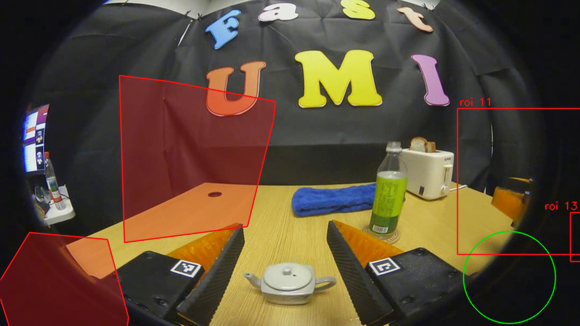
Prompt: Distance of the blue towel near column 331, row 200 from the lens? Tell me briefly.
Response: Roughly 427 millimeters.

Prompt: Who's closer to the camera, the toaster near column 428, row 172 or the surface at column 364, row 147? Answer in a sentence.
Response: It looks like the toaster near column 428, row 172 is nearer.

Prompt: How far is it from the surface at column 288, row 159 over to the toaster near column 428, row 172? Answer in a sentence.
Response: That's roughly 499 millimeters.

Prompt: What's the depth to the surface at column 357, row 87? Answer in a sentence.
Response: I'd say 579 millimeters.

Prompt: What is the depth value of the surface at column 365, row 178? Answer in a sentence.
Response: The camera is 633 millimeters from the surface at column 365, row 178.

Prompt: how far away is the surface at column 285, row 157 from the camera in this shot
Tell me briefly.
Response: Looks like 662 millimeters.

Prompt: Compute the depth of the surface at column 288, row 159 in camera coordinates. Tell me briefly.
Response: Depth: 662 millimeters.

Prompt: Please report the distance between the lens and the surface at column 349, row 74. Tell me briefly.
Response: 577 millimeters.

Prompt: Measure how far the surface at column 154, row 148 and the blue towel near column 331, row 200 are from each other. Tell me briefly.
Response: 841 millimeters or so.

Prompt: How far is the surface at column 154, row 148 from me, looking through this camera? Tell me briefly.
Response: 664 millimeters.

